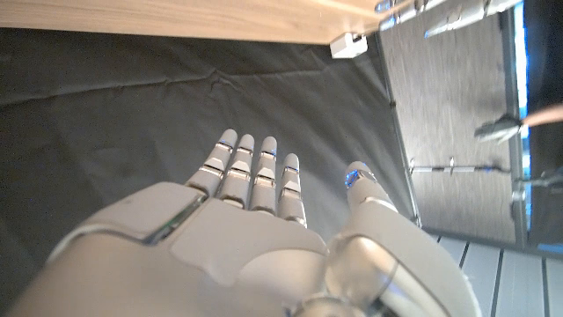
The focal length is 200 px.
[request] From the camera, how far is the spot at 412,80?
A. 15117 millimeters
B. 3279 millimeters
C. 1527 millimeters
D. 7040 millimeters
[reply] C
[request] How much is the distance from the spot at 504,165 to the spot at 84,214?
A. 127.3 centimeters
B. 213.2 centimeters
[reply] B
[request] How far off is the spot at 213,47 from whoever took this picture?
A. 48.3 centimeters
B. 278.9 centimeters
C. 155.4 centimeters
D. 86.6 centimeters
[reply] A
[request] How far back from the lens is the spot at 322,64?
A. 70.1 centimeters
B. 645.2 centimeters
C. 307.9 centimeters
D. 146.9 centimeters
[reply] A
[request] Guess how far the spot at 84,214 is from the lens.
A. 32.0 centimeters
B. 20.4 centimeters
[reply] A
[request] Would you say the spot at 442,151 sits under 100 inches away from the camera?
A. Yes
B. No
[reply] A
